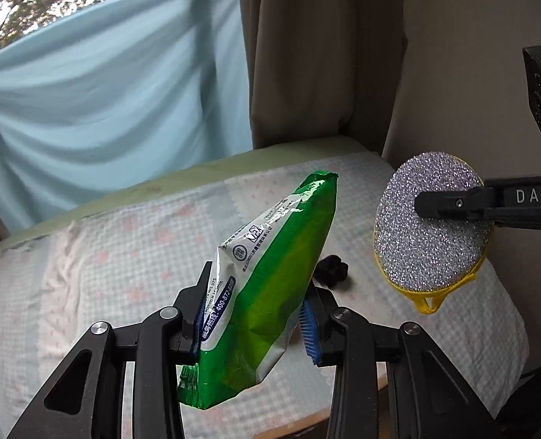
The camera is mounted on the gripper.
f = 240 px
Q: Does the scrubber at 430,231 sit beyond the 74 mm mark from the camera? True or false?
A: True
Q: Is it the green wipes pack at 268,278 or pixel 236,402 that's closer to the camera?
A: The green wipes pack at 268,278
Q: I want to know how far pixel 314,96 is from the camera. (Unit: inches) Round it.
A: 27 in
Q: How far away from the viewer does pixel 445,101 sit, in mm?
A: 564 mm
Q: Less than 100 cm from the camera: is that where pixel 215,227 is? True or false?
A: True
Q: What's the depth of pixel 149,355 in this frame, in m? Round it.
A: 0.05 m
